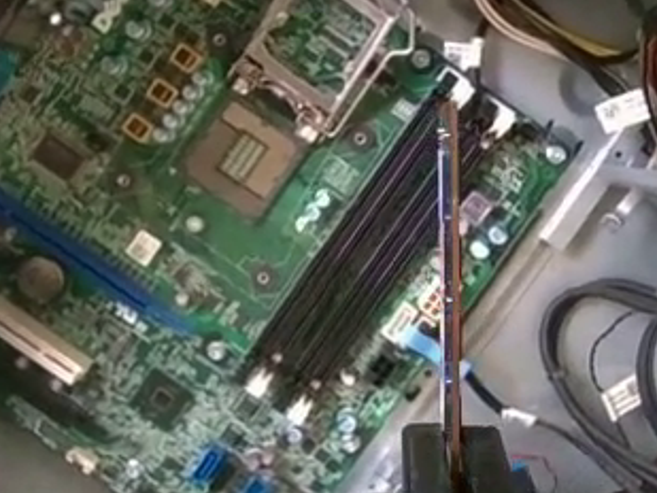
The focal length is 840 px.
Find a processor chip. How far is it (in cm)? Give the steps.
Pixel: (245, 160)
Endpoints: (205, 132), (282, 186)
Size in pixels = sqrt((282 - 205)^2 + (186 - 132)^2) = 94 px
Real size: about 4.1 cm
Depth = focal length * real size / size in pixels = 840 * 4.1 / 94 = 36.6 cm
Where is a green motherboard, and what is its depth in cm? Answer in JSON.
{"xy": [126, 205], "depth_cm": 37.1}
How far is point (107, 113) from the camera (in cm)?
36.8
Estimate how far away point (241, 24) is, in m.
0.36
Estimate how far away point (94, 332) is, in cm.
37.4
